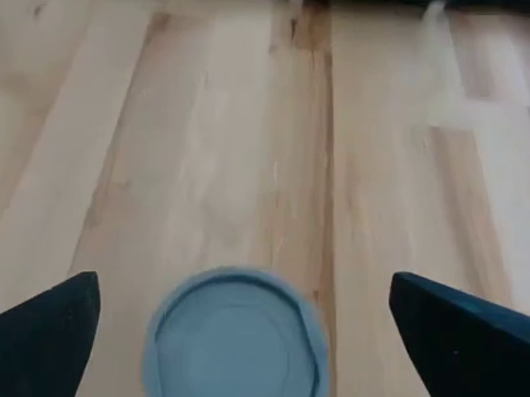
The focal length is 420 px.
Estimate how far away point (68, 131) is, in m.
0.263
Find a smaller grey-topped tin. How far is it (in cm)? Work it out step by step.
Position in the image: (236, 349)
Endpoints: (144, 355), (326, 355)
Size in the image = 326 - 144 = 182 px
Real size: about 6.4 cm
Depth = focal length * real size / size in the image = 420 * 6.4 / 182 = 14.8 cm
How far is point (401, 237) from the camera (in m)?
0.232
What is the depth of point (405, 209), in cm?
24.1
